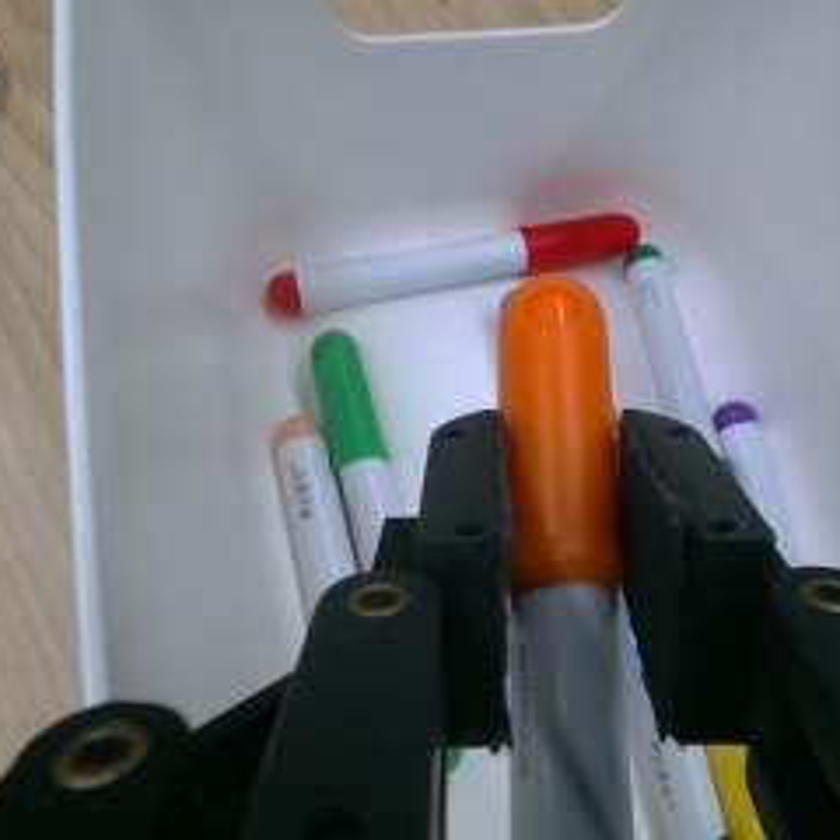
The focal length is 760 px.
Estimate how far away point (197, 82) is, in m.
0.185
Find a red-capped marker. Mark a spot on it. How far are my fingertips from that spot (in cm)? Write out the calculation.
Where the fingertips would meet: pixel (556, 465), depth ≈ 11.2 cm
Red-capped marker: pixel (537, 250), depth ≈ 27.1 cm
Ahead = object depth − fingertip depth = 27.1 − 11.2 = 15.9 cm
Right of the fingertips ≈ 0.6 cm
Down from the fingertips ≈ -6.7 cm
Distance = √(ahead² + right² + down²) = √(15.9² + 0.6² + (-6.7)²) = 17.3 cm
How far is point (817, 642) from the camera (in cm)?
6.2
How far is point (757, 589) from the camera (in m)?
0.073
